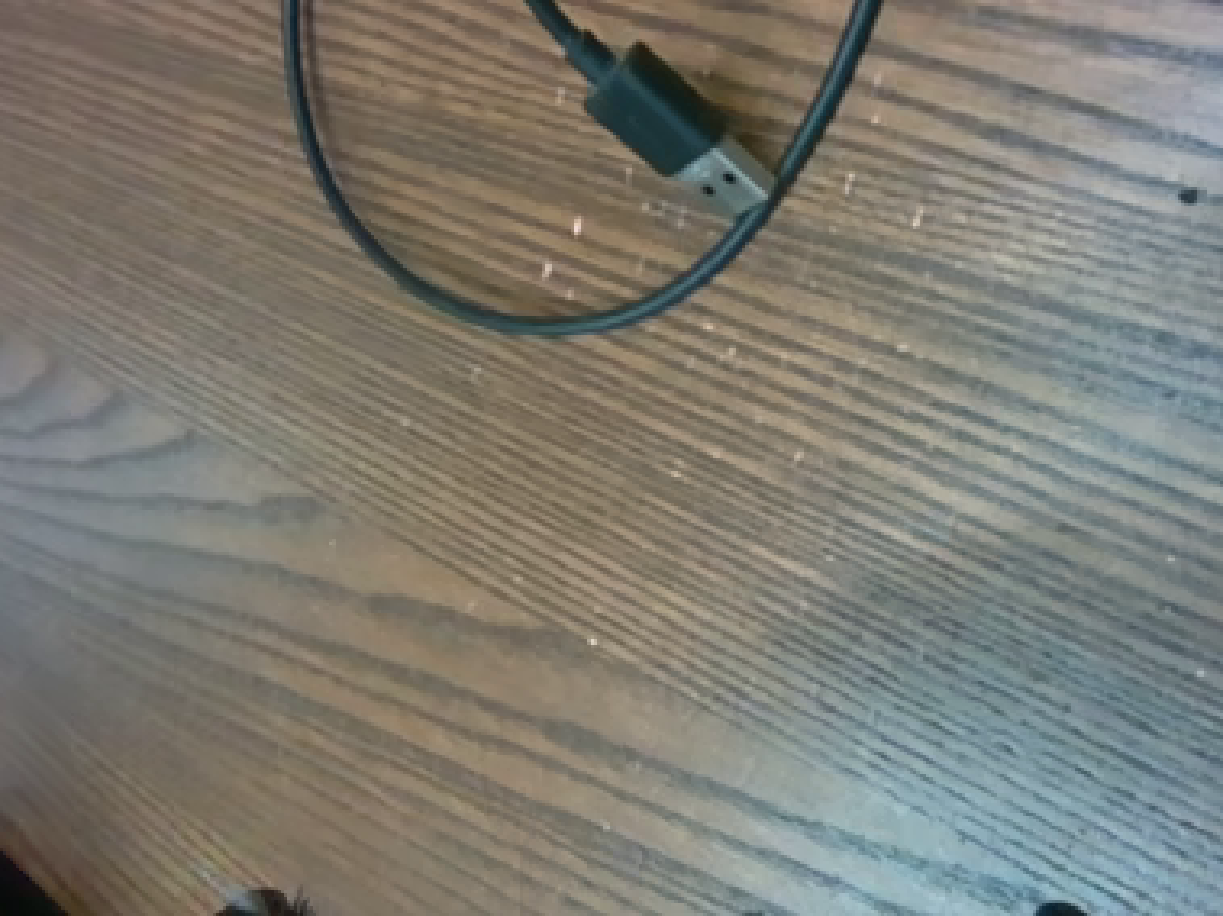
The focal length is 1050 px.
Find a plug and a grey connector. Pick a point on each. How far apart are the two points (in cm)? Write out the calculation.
Plug: at (650, 108), depth: about 15.7 cm
Grey connector: at (730, 175), depth: about 16.7 cm
Gap in the image plane: about 1.4 cm
Depth gap = 16.7 - 15.7 = 1.0 cm
Straight-line distance = sqrt(gap in the image plane^2 + depth gap^2) = sqrt(1.4^2 + 1.0^2) = 1.7 cm
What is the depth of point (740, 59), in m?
0.169
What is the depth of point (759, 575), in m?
0.189
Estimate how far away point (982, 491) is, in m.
0.164
